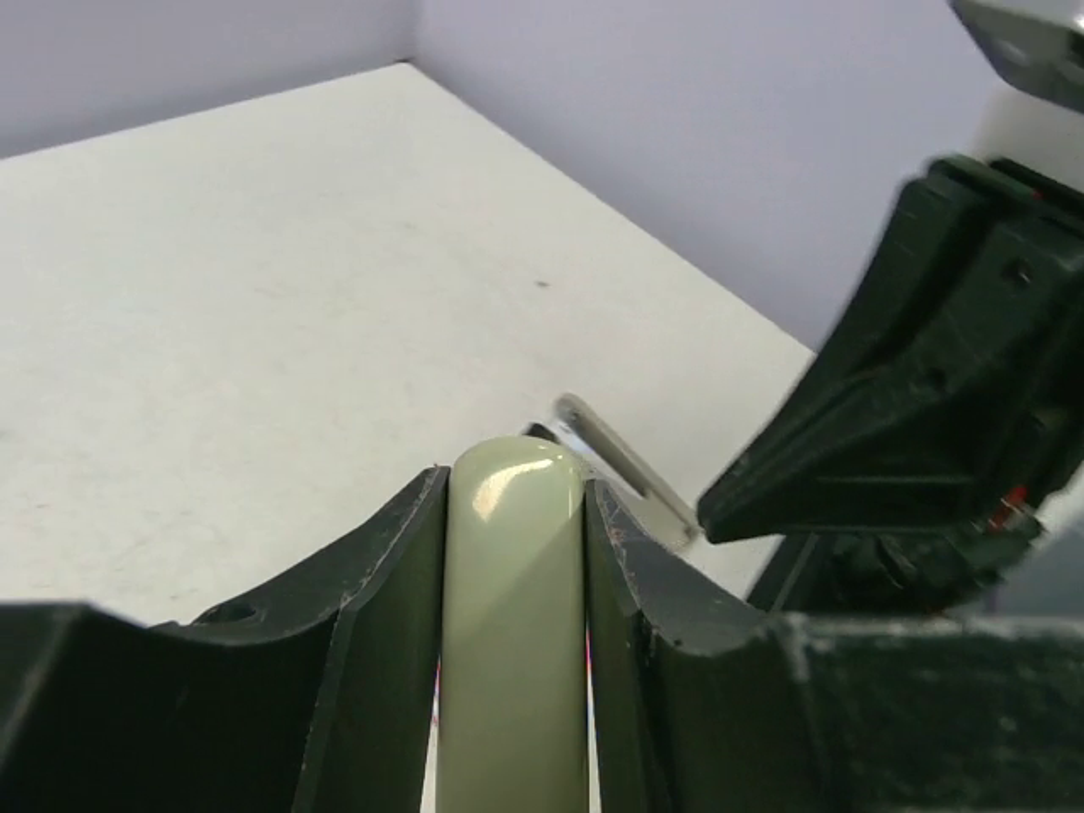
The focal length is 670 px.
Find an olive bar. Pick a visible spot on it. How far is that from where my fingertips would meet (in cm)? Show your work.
Where the fingertips would meet: at (516, 490), depth ≈ 14.9 cm
Olive bar: at (514, 652), depth ≈ 11.9 cm
Forward = object depth - fingertip depth = 11.9 - 14.9 = -3.0 cm
Right of the fingertips ≈ 0.1 cm
Down from the fingertips ≈ 2.5 cm
Total distance = sqrt(forward^2 + right^2 + down^2) = sqrt((-3.0)^2 + 0.1^2 + 2.5^2) = 3.9 cm
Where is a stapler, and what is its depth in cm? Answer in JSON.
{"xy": [625, 471], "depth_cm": 50.6}
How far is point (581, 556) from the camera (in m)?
0.13
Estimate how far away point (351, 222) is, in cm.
63.3
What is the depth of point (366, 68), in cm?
83.0
